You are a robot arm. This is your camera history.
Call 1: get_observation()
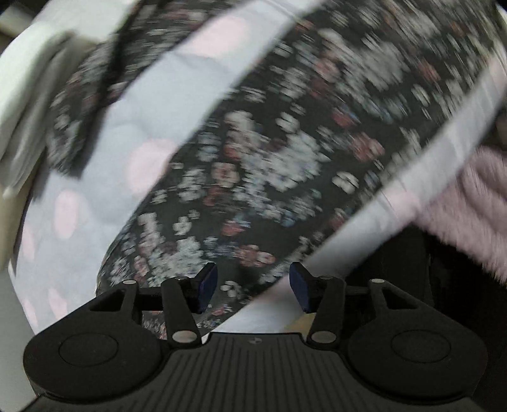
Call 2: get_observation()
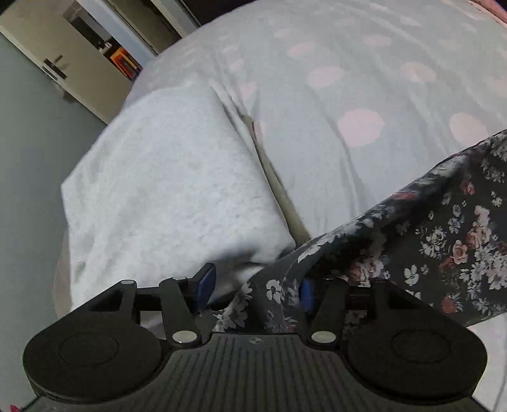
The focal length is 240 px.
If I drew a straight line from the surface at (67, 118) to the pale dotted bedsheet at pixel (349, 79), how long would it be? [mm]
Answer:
1992 millimeters
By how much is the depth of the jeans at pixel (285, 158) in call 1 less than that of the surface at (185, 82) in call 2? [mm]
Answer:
420 millimeters
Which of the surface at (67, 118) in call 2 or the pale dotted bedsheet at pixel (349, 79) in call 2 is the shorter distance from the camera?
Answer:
the pale dotted bedsheet at pixel (349, 79) in call 2
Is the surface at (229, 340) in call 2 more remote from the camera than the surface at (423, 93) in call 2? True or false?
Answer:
false
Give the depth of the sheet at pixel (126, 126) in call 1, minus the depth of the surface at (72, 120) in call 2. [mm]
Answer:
-1130 millimeters
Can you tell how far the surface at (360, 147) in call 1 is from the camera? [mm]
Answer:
195 millimeters
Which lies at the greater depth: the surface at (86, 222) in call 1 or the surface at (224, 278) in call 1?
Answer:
the surface at (86, 222) in call 1
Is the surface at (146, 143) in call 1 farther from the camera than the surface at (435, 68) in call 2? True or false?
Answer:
false
